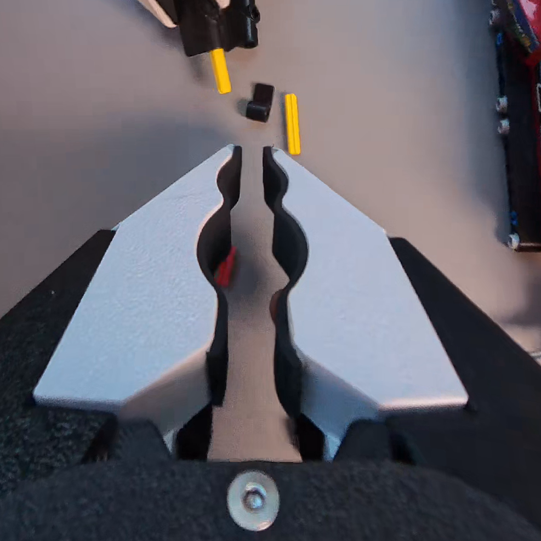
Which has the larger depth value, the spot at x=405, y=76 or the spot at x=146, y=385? spot at x=405, y=76
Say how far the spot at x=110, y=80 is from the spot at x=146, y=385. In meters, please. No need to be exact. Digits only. 0.15
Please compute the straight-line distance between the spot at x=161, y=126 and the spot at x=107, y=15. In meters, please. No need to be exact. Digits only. 0.06
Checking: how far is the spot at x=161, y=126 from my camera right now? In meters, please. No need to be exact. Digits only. 0.17
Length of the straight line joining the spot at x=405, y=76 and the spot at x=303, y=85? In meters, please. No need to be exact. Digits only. 0.04
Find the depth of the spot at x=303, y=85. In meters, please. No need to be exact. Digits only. 0.16
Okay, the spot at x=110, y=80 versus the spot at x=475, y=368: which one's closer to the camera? spot at x=475, y=368
